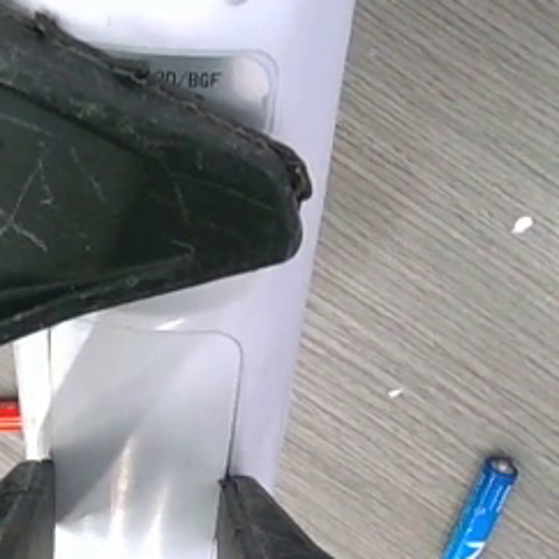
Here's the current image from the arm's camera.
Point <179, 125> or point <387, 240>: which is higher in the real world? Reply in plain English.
It's point <179, 125>.
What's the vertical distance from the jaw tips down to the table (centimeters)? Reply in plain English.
The tips are 13.3cm up.
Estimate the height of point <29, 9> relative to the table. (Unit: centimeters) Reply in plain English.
It's 15.4cm up.
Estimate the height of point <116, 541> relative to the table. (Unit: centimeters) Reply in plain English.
Its height is 13.4cm.
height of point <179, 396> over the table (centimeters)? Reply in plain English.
It's 13.9cm up.
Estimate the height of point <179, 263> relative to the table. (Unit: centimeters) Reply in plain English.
Its height is 15.5cm.
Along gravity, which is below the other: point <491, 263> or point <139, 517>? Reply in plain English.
It's point <491, 263>.
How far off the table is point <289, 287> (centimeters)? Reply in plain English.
Its height is 13.3cm.
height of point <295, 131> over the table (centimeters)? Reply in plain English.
Its height is 14.3cm.
